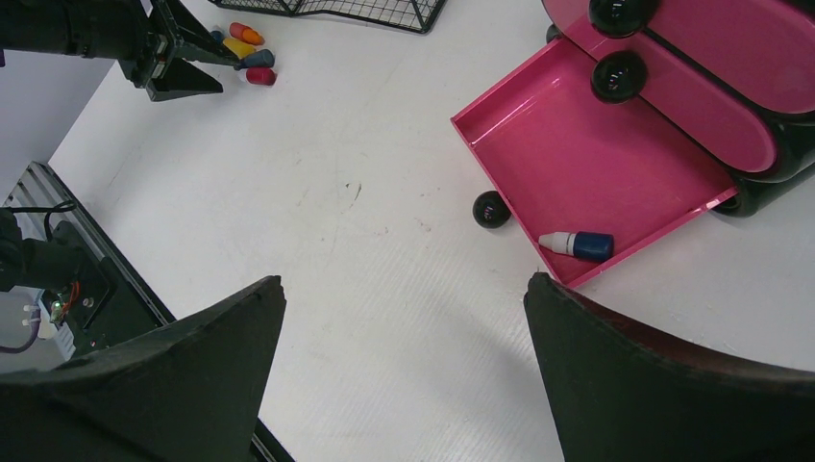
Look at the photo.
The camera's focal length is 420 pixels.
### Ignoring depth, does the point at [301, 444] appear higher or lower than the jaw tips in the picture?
Lower.

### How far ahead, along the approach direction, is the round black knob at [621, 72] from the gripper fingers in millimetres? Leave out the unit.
142

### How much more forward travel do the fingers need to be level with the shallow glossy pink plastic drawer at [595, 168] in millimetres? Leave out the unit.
163

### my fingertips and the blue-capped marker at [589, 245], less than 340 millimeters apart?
Yes.

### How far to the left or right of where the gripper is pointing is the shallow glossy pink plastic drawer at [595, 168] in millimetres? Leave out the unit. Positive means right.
147

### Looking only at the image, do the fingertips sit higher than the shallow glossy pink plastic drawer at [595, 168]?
No.

